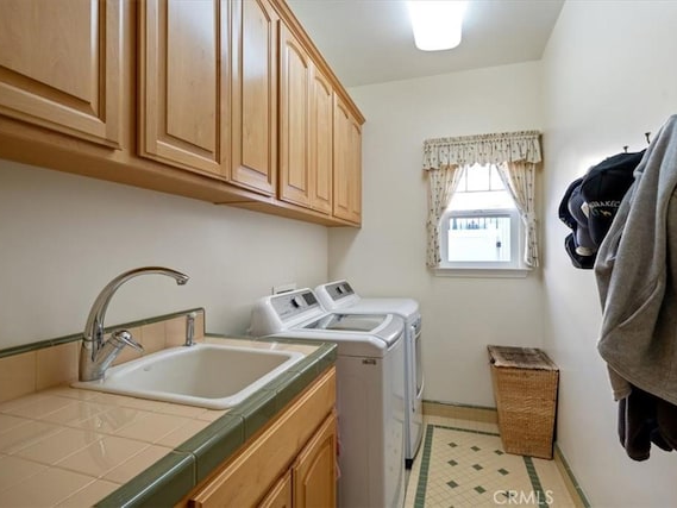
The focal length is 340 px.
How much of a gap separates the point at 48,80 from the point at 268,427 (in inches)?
34.4

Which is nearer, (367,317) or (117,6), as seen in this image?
(117,6)

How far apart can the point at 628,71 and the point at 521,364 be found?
168 cm

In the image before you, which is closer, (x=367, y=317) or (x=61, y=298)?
(x=61, y=298)

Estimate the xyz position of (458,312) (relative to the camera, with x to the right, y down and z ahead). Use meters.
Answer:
(0.94, 0.46, 2.62)

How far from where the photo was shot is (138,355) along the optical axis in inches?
45.3

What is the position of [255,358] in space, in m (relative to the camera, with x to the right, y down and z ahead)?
(-0.30, 0.37, 1.22)

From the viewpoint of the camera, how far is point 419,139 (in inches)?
107

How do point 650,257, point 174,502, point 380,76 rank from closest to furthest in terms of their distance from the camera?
1. point 174,502
2. point 650,257
3. point 380,76

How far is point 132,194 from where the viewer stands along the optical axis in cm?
121

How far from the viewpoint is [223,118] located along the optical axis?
3.80 ft

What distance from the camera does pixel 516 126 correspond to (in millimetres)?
2503

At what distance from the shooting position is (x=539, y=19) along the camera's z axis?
2027 mm

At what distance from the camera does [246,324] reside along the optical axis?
1842 mm

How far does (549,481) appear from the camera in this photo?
1909 mm

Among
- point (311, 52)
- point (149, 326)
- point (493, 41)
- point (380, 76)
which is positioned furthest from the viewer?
point (380, 76)

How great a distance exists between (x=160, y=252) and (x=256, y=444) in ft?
2.81

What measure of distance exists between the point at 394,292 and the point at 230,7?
84.5 inches

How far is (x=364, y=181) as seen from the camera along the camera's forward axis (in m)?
2.88

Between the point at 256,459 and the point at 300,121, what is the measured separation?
1.50 m

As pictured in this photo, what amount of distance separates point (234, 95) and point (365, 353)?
1144mm

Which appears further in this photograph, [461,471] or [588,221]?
[461,471]

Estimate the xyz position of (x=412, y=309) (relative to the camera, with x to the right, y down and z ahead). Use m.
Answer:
(0.49, 0.37, 2.22)
